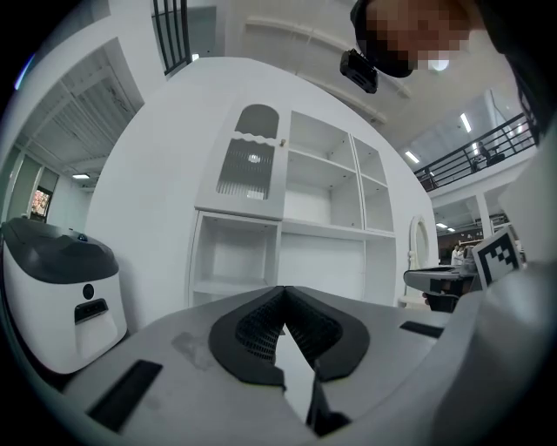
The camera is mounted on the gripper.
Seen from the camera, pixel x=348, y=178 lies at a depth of 66.1 centimetres.
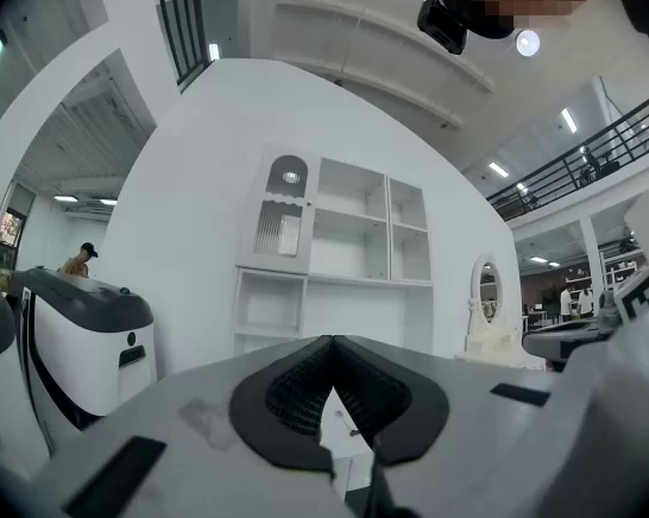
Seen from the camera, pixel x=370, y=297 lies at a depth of 104.7 centimetres.
